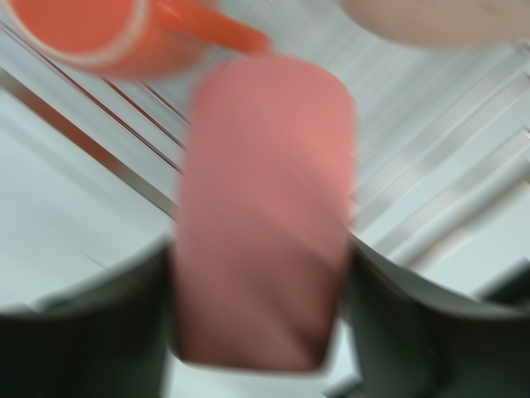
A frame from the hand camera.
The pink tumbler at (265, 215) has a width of 6.1 cm.
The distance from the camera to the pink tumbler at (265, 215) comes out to 9.6 cm.
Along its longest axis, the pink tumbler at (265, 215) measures 9.7 cm.
